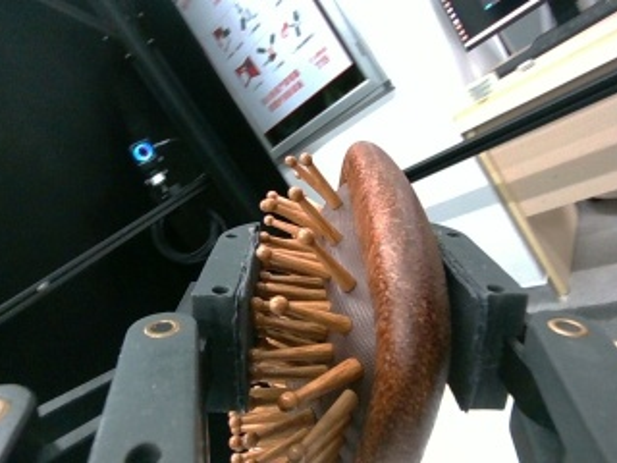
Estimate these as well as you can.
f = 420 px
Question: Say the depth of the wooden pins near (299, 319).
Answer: 0.09 m.

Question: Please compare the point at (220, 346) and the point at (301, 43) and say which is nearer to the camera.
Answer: The point at (220, 346).

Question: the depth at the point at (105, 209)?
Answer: 1.37 m.

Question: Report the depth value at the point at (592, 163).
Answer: 1.21 m.

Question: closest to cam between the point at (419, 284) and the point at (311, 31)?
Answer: The point at (419, 284).

